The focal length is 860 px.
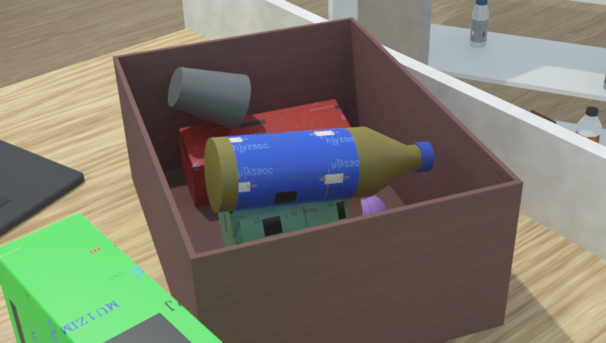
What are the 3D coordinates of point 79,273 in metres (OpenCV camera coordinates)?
(-0.127, 0.058, 0.489)

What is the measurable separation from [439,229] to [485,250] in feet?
0.204

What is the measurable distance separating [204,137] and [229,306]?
0.337m

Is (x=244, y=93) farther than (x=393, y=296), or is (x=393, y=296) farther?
(x=244, y=93)

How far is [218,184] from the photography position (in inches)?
30.48

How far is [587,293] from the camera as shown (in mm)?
891

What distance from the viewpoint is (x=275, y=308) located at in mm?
737

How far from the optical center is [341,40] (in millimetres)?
1083

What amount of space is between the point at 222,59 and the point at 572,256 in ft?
1.523

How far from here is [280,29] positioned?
3.443 feet

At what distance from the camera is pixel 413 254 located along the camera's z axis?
2.490 ft

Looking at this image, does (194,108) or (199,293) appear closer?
(199,293)

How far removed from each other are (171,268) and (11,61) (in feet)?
7.207

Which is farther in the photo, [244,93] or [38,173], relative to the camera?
[38,173]

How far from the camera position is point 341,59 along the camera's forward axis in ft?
3.600

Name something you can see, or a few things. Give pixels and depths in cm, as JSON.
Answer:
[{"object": "cup", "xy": [211, 95], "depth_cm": 97.1}]

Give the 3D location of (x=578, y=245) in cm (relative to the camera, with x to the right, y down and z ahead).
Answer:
(30.7, 8.2, 95.8)

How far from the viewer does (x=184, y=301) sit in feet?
2.595
